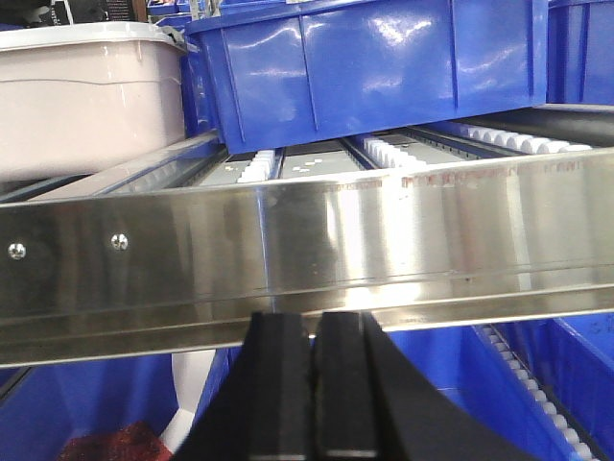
Taking depth into account, what's the distance between the rail seen at (x=384, y=241) and the white bin seen at (x=87, y=96) (centimeters)?

Approximately 39.8cm.

Can you tell if the white bin seen at (x=87, y=96) is closer to the camera than the rail seen at (x=384, y=241)?

No.

In this image, which is closer: the spot at pixel (x=59, y=397) or the spot at pixel (x=399, y=267)?

The spot at pixel (x=399, y=267).

